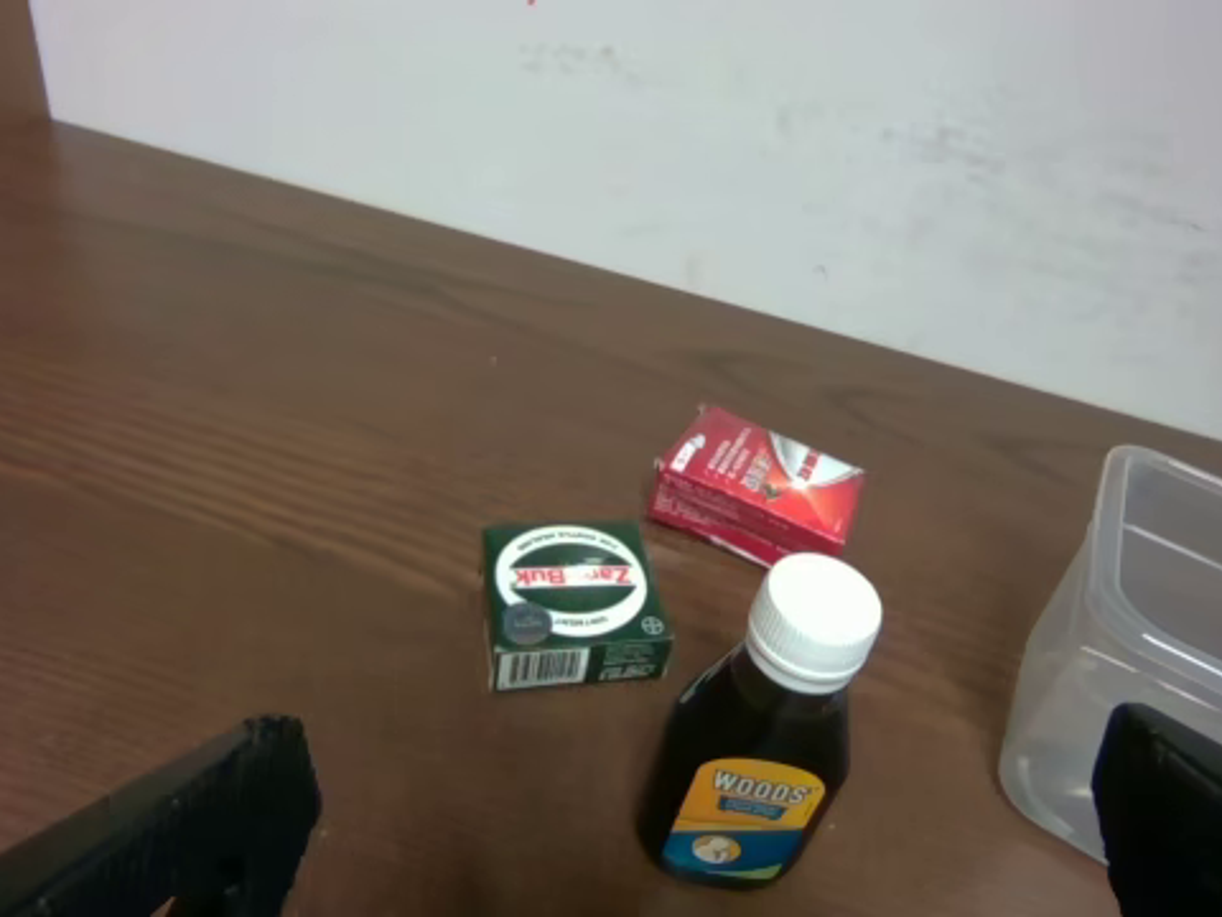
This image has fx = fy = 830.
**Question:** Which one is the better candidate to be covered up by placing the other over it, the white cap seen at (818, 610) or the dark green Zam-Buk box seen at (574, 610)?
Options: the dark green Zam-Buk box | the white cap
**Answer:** the white cap

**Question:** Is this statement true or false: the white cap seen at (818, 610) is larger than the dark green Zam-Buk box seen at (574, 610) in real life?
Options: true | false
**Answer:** false

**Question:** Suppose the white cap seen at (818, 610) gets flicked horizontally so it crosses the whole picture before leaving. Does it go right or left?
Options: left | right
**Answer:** left

